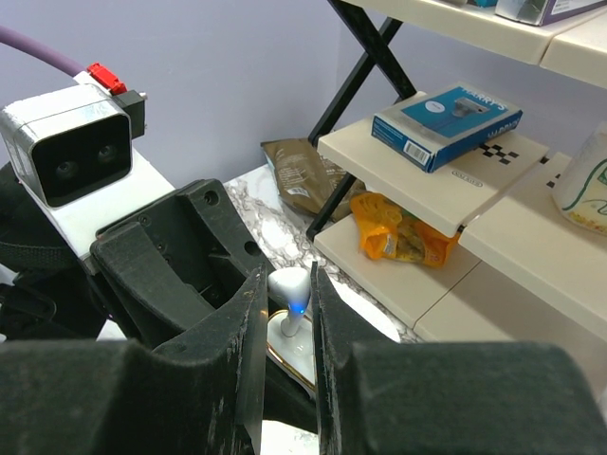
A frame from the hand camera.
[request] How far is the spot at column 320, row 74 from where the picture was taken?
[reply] ~88.1 cm
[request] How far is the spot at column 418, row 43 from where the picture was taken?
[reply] ~71.8 cm
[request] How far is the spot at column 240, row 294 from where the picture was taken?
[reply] ~11.7 cm
